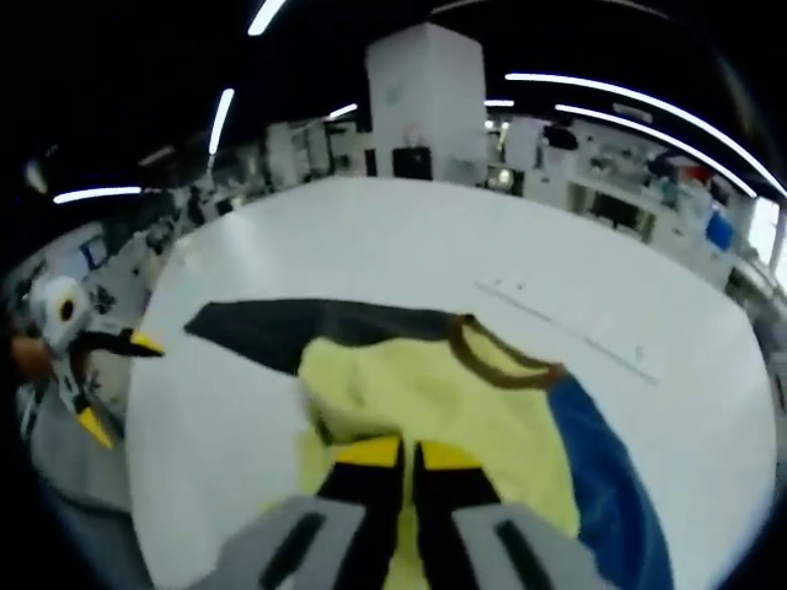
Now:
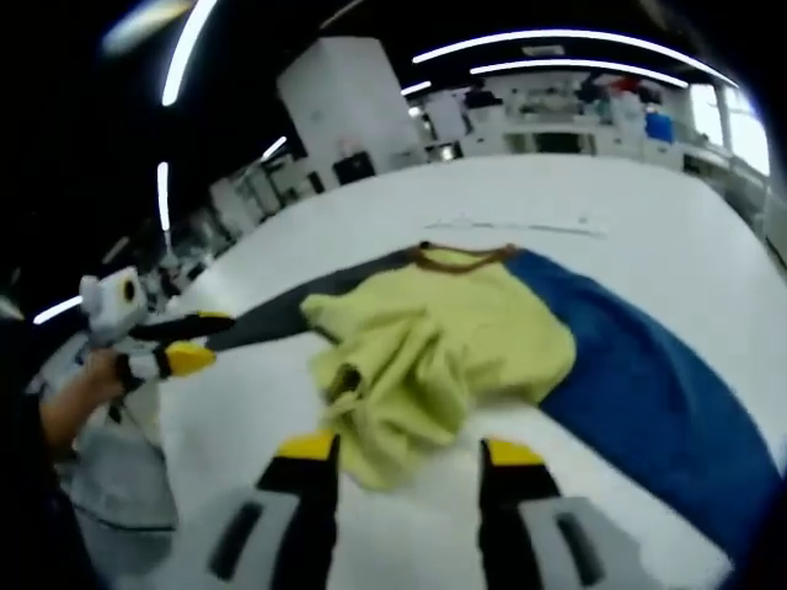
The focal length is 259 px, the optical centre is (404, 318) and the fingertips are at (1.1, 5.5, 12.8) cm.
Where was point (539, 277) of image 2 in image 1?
[575, 424]
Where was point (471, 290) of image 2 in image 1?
[499, 415]
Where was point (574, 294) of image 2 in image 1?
[601, 463]
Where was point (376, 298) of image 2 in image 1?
[392, 374]
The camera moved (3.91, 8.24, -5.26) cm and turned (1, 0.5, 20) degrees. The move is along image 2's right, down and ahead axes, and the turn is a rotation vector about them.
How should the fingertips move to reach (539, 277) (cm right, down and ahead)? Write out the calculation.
Same point in image 1: (575, 424)
Lens distortion: too large to triangulate
Depth ≈ 23.0 cm
Right of the camera ≈ 13.4 cm
Down from the camera ≈ -4.2 cm
Offset = (right, down, depth) − fingertips = (13.4, -4.2, 23.0) − (1.1, 5.5, 12.8) = (12.3, -9.7, 10.2) cm
Is that point where the fingertips would close? no
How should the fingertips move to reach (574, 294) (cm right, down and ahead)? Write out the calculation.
Same point in image 1: (601, 463)
Lens distortion: too large to triangulate
Depth ≈ 19.7 cm
Right of the camera ≈ 15.5 cm
Down from the camera ≈ -2.2 cm
Offset = (right, down, depth) − fingertips = (15.5, -2.2, 19.7) − (1.1, 5.5, 12.8) = (14.4, -7.7, 6.9) cm
Is that point where the fingertips would close? no
